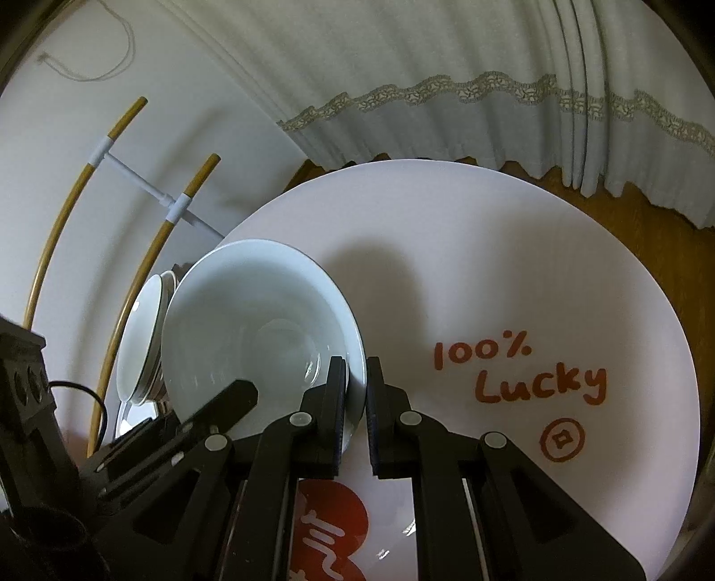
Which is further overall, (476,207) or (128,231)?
(128,231)

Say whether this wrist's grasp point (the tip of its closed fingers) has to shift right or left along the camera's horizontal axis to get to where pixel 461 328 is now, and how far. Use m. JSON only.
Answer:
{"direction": "right", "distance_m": 0.057}

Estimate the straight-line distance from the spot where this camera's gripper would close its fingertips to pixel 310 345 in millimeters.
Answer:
29

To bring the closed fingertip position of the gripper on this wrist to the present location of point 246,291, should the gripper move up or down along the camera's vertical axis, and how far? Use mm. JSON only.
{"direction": "up", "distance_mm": 39}

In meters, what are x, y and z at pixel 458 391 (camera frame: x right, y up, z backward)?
(0.054, -0.048, -0.125)

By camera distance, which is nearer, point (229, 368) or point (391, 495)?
point (391, 495)

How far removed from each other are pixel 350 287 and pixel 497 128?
1021 millimetres

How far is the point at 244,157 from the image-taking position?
1.413m

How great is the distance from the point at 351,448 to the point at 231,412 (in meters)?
0.070

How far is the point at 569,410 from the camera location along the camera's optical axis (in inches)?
3.53

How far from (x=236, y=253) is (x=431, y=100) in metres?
1.060

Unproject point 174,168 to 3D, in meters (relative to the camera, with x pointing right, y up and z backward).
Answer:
(-0.933, 0.670, -1.126)

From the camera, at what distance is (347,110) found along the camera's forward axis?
1061 mm

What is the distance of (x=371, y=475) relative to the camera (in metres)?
0.128

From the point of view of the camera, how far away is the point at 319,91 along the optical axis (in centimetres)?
99.5

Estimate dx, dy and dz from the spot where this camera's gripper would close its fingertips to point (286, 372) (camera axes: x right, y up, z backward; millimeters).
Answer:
(-37, -7, -17)

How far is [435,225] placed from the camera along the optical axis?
17.2 centimetres

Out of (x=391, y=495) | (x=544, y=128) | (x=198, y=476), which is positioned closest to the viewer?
(x=198, y=476)

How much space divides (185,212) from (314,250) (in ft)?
3.637

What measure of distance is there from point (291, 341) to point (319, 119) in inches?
54.22

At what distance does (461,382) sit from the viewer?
0.126 metres

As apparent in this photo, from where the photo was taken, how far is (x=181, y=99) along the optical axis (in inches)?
38.86

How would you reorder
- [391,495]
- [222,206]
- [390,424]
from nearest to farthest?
1. [390,424]
2. [391,495]
3. [222,206]

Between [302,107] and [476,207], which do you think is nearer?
[476,207]

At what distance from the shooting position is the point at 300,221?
0.830 ft

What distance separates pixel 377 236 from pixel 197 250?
1.493 m

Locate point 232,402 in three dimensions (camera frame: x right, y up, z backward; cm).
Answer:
(-5.8, -5.3, -12.0)
